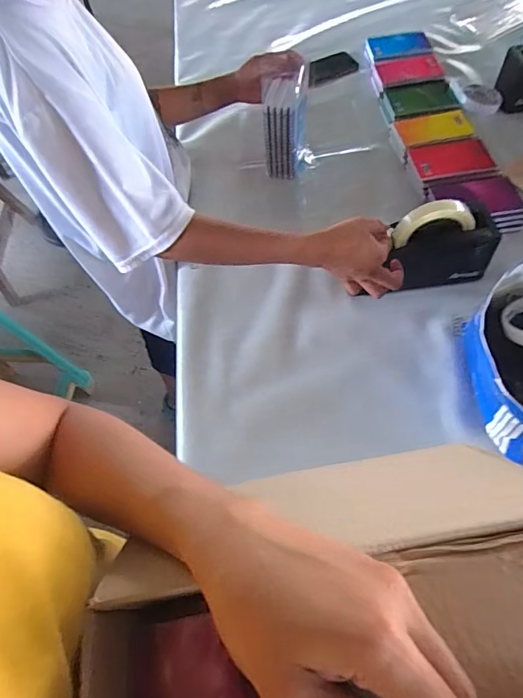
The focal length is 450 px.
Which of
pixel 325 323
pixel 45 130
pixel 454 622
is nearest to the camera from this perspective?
pixel 454 622

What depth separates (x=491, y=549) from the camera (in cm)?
23.4

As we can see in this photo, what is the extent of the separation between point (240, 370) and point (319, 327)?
0.14m

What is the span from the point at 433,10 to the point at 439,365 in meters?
1.17

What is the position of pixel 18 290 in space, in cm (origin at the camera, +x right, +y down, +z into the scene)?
(-123.0, -29.8, 225.6)

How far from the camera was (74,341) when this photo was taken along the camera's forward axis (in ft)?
6.88

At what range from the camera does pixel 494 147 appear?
0.92 metres

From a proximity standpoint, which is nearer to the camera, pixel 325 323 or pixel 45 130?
pixel 45 130

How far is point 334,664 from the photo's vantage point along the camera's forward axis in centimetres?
16.6

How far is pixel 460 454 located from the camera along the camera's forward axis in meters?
0.36

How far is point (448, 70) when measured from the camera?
1021 millimetres

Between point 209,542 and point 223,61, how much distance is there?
4.509ft

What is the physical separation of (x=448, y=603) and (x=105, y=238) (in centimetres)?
57.4

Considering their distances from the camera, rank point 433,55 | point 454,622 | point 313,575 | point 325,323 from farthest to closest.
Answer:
point 433,55
point 325,323
point 454,622
point 313,575

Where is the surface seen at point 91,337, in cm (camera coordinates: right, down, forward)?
(-79.2, -5.5, 207.8)

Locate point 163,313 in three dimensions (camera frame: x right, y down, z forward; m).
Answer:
(-0.196, -0.071, 0.891)

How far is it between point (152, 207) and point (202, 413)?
287 mm

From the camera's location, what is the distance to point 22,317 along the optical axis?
219.4 cm

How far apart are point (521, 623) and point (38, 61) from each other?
62.8 centimetres

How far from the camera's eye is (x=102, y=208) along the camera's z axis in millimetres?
582

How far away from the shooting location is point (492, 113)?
0.95m

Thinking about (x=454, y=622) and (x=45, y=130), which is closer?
(x=454, y=622)
